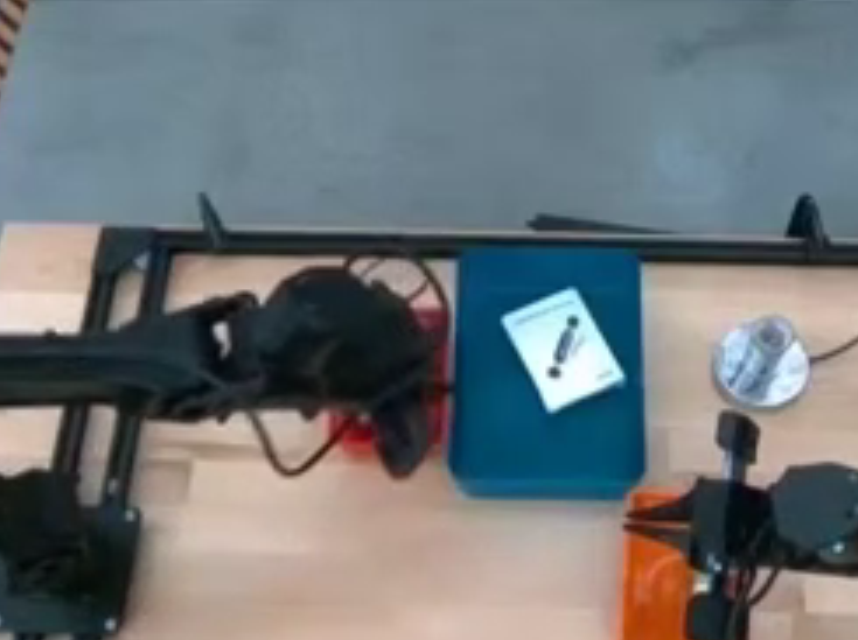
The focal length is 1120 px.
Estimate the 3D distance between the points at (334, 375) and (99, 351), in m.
0.175
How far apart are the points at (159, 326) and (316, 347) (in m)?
0.111
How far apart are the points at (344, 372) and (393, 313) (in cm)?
6.0
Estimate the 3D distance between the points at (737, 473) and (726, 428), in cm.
4.0
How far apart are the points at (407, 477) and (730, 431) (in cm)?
25.9
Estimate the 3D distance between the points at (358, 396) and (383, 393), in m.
0.023
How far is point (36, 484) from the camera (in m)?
0.919
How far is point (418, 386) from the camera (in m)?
0.914
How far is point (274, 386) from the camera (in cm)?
83.4
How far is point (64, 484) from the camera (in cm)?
94.4
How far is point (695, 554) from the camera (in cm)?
87.7
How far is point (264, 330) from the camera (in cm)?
79.6
